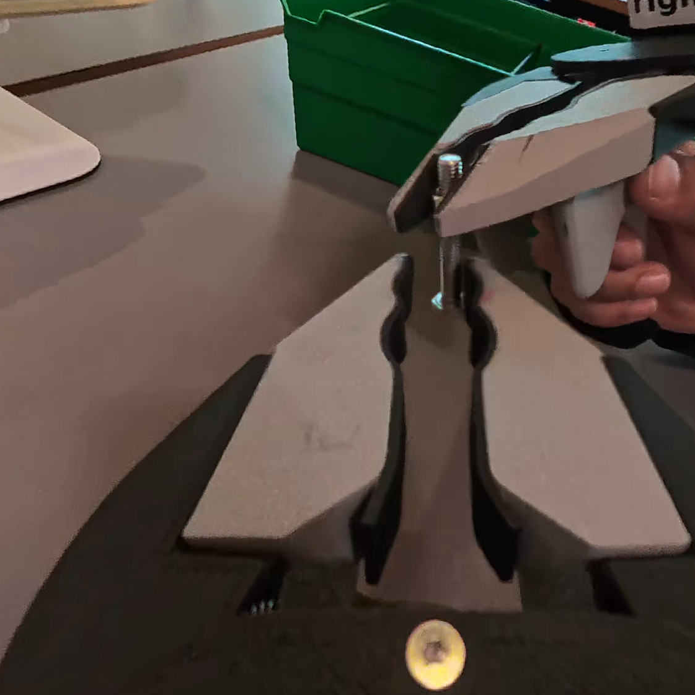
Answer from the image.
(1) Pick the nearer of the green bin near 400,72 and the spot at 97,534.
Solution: spot at 97,534
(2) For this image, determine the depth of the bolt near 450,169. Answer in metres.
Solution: 0.114
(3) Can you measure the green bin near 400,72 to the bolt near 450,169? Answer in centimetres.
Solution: 22.2
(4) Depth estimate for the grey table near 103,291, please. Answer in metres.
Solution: 0.266
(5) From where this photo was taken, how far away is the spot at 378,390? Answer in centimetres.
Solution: 8.8
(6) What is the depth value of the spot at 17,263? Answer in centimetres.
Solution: 27.3
